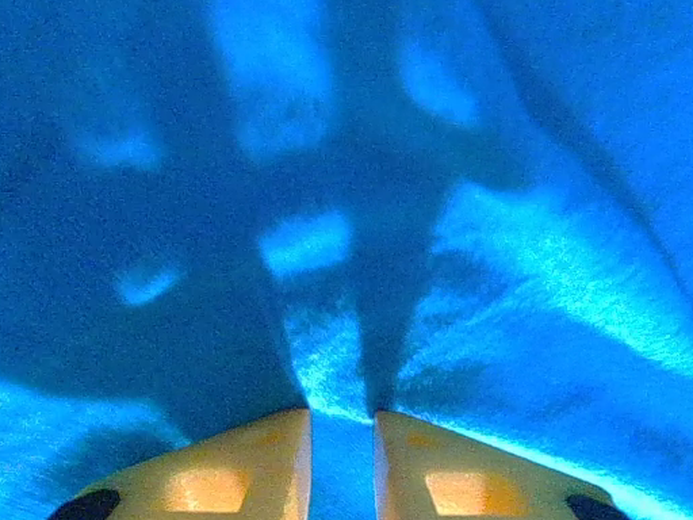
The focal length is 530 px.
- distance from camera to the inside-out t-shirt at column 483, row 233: 8.1 cm
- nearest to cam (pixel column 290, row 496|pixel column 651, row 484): Pixel column 290, row 496
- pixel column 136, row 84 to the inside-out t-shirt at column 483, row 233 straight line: 5.3 cm
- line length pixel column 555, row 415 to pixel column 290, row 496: 6.4 cm
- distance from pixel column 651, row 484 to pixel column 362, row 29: 12.5 cm
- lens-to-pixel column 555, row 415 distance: 10.7 cm
